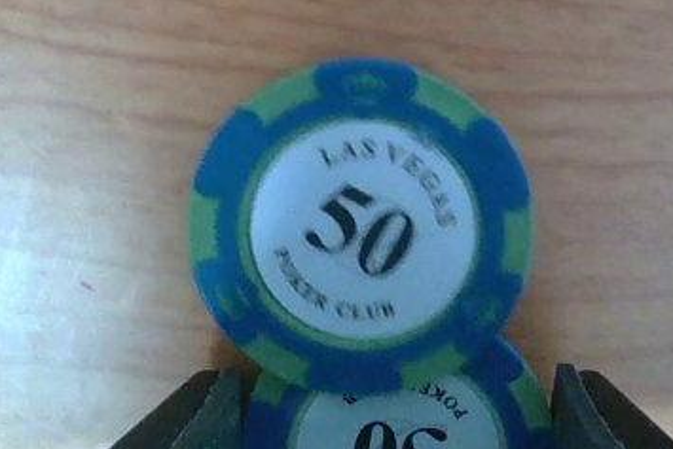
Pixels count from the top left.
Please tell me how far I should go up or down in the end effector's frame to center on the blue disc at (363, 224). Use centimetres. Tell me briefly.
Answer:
Move 2.8cm up.
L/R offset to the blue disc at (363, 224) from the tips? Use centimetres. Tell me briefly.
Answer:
0.4cm to the left or so.
